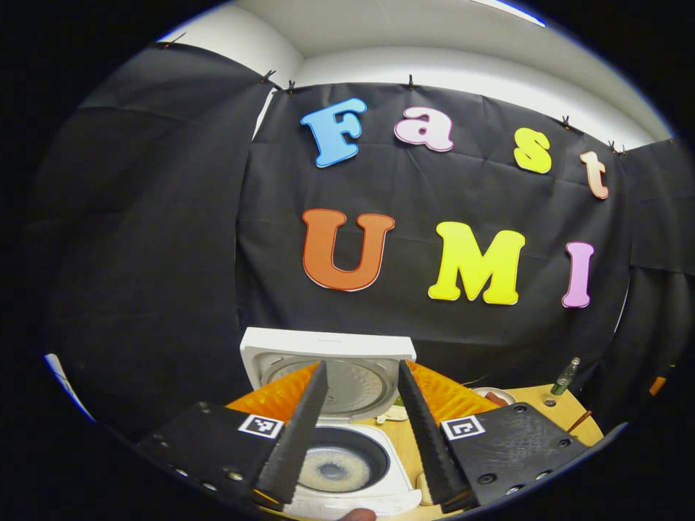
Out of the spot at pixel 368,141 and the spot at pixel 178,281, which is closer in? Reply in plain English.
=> The closer one is the spot at pixel 178,281.
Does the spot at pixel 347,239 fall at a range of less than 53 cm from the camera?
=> no
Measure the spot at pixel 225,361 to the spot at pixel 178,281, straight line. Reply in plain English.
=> I'd say 40.6 cm.
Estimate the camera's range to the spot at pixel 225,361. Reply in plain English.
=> Somewhere near 74.6 cm.
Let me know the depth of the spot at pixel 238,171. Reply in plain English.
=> Looks like 75.2 cm.
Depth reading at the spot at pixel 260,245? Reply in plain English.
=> Close to 80.7 cm.
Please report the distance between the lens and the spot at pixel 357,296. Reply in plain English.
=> The depth is 76.6 cm.
